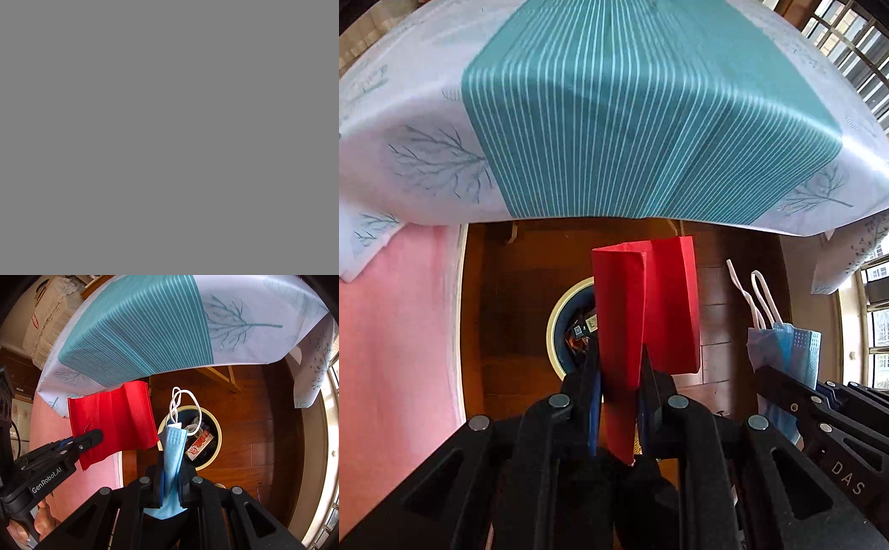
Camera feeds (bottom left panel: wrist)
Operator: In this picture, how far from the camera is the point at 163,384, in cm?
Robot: 81.0 cm
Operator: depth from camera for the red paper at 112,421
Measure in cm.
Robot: 15.4 cm
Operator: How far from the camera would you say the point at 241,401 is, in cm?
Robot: 62.1 cm
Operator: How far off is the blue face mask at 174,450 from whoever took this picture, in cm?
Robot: 9.0 cm
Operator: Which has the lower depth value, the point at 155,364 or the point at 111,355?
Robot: the point at 111,355
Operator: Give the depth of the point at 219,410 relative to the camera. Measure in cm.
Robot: 66.1 cm
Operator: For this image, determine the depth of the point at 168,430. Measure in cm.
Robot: 9.6 cm
